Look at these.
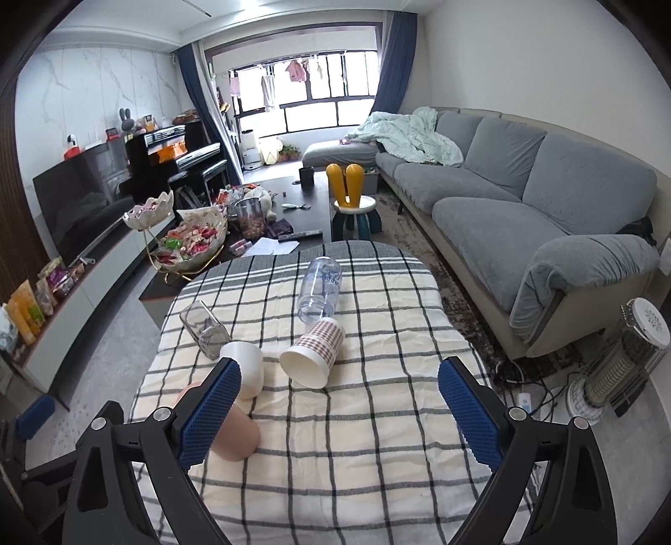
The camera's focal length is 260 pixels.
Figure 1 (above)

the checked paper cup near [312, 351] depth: 32.7 cm
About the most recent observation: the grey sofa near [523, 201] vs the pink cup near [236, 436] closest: The pink cup
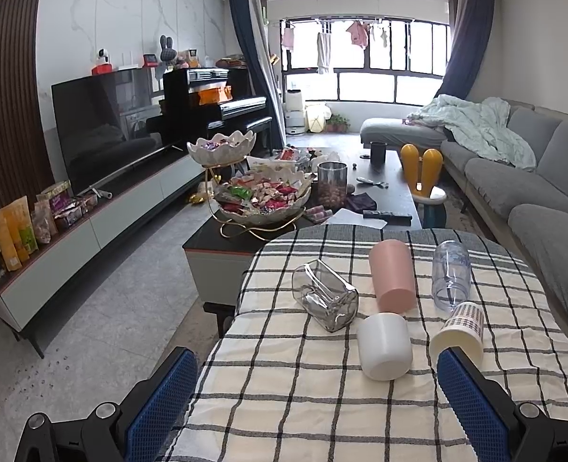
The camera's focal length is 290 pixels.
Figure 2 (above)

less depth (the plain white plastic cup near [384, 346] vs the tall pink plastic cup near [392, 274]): The plain white plastic cup
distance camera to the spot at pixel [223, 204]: 83.2 cm
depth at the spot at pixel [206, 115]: 231.4 cm
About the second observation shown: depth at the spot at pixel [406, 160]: 138.5 cm
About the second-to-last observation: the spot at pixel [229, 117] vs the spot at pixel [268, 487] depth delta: 311.5 cm
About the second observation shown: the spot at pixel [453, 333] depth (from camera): 29.2 cm
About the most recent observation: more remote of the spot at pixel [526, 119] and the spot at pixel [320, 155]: The spot at pixel [526, 119]
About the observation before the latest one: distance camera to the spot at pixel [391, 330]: 42.9 cm
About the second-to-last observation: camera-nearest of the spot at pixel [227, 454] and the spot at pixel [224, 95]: The spot at pixel [227, 454]
